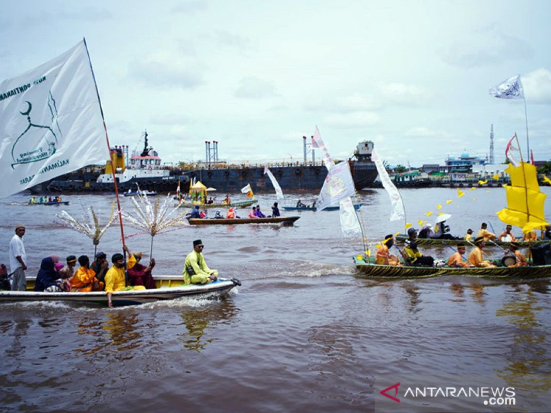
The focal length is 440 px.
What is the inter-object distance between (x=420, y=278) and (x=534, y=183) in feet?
13.3

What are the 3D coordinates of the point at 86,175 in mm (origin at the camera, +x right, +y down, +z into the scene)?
(-32276, -5327, 74851)

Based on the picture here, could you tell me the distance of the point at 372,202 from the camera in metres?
46.0

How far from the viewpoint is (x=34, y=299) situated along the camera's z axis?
31.2ft

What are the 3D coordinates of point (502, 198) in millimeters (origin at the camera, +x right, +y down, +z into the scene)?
(29927, -1046, 57003)

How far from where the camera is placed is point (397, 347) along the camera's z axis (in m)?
7.45

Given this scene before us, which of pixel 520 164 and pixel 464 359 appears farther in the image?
pixel 520 164

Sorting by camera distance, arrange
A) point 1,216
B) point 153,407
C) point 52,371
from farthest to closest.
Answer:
point 1,216, point 52,371, point 153,407

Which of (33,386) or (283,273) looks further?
(283,273)

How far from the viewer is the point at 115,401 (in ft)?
19.4

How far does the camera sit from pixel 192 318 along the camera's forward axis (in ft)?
30.0

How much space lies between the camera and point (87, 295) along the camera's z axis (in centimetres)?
932

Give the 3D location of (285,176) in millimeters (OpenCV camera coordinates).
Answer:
(1475, -4425, 65050)

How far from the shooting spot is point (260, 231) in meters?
24.1

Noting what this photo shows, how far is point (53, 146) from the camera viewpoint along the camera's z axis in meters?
7.70

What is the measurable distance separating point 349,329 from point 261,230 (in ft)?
52.7

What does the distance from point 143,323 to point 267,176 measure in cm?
5805

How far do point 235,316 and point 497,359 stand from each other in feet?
16.6

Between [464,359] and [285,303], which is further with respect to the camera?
[285,303]

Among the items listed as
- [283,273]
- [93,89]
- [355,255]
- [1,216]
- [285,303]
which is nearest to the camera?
[93,89]

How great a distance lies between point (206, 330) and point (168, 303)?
1658 millimetres

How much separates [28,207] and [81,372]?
45.2 m

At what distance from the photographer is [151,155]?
70.7 m
